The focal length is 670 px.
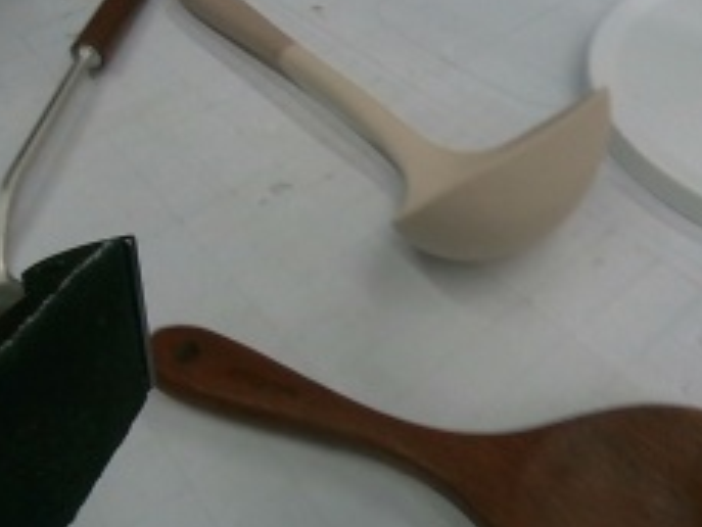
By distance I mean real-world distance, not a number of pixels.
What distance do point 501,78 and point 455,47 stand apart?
0.115 ft

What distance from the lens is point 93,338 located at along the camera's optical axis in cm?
8.1

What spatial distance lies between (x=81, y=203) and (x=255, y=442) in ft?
0.455

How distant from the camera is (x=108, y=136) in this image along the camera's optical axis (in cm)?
31.1

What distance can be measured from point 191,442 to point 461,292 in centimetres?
9.9

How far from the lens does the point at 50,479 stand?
2.87 inches

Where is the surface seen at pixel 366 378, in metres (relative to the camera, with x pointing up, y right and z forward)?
(-0.036, 0.005, 0.213)

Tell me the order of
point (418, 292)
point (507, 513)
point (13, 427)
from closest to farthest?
1. point (13, 427)
2. point (507, 513)
3. point (418, 292)

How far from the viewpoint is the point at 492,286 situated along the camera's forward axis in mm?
231

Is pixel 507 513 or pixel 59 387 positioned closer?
pixel 59 387

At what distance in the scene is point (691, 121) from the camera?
0.258 m

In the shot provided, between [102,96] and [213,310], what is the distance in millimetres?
156

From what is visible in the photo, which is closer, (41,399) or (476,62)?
(41,399)

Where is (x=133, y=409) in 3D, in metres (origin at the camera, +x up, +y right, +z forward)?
(-0.019, -0.028, 0.090)

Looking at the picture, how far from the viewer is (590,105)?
7.83 inches

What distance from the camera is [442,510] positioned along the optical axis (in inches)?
7.24

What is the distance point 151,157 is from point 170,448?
5.54 inches

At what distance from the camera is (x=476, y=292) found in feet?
0.752

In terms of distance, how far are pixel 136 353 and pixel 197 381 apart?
0.117 meters

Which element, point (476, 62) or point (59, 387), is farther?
point (476, 62)

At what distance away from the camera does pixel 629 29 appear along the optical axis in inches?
11.99

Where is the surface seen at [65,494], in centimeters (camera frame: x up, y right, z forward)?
(-2.5, -3.1, 7.5)

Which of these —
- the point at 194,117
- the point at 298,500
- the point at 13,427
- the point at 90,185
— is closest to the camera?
the point at 13,427
